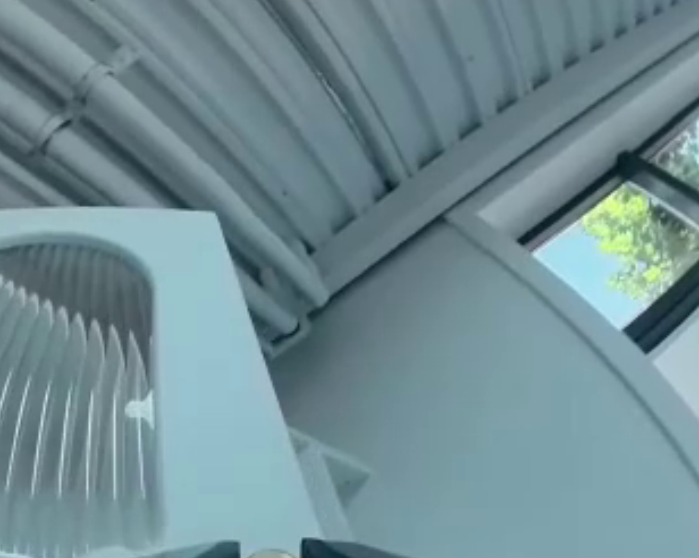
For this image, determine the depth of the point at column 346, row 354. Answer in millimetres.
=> Roughly 1540 mm from the viewpoint.
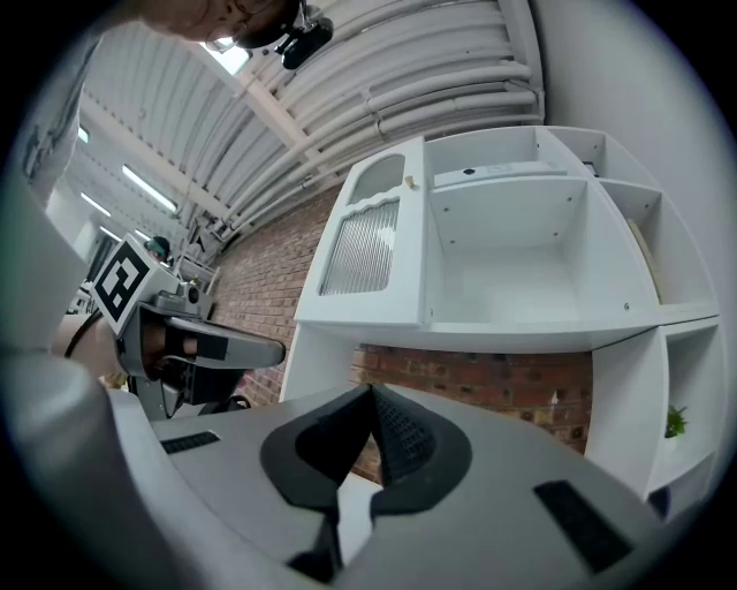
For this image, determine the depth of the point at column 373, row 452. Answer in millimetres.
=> Roughly 474 mm from the viewpoint.
